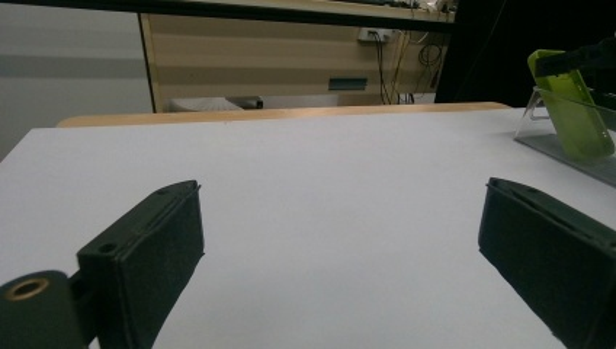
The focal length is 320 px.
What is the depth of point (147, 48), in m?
1.219
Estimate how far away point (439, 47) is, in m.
1.647
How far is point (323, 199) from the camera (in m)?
0.268
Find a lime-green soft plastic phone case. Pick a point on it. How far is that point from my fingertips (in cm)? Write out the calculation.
Where the fingertips would meet: pixel (335, 195), depth ~ 11.4 cm
Lime-green soft plastic phone case: pixel (583, 134), depth ~ 35.9 cm
Ahead = object depth - fingertip depth = 35.9 - 11.4 = 24.5 cm
Right of the fingertips ~ 30.5 cm
Down from the fingertips ~ -5.3 cm
Distance = sqrt(ahead**2 + right**2 + down**2) = sqrt(24.5**2 + 30.5**2 + (-5.3)**2) = 39.5 cm
